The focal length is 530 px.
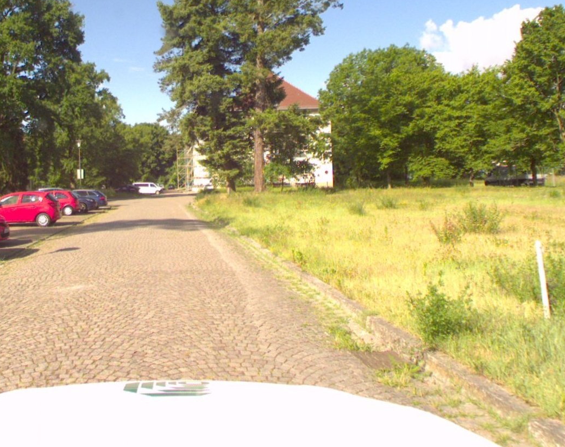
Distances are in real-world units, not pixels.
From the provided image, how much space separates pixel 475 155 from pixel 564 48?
14.0 meters

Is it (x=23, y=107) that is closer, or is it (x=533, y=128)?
(x=533, y=128)

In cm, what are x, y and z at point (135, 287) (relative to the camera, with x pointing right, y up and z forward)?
(-227, -97, 780)

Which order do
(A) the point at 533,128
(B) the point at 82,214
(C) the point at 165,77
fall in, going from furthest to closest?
(C) the point at 165,77 → (A) the point at 533,128 → (B) the point at 82,214

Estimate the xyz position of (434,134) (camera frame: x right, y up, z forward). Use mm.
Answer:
(12689, 7868, 50507)

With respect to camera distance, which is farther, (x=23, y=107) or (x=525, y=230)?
(x=23, y=107)

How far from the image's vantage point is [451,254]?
380 inches

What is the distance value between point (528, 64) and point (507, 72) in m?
4.99

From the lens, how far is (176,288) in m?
7.83

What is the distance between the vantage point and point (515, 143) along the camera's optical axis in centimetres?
3743

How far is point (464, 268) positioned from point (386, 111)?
43.2m

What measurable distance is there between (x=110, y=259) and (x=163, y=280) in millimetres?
2806

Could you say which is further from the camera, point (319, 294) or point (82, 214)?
point (82, 214)

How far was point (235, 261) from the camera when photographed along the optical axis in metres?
10.7

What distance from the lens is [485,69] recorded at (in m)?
47.7

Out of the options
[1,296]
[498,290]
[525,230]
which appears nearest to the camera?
[498,290]

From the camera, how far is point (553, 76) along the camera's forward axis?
36.0 m

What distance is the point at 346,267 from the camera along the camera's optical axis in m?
8.81

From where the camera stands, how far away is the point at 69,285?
26.4ft

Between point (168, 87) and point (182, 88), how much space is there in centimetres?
444

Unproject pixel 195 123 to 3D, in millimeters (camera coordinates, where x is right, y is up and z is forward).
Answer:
(-7568, 8394, 44098)

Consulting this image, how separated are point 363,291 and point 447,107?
1691 inches

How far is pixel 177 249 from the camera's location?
12286mm
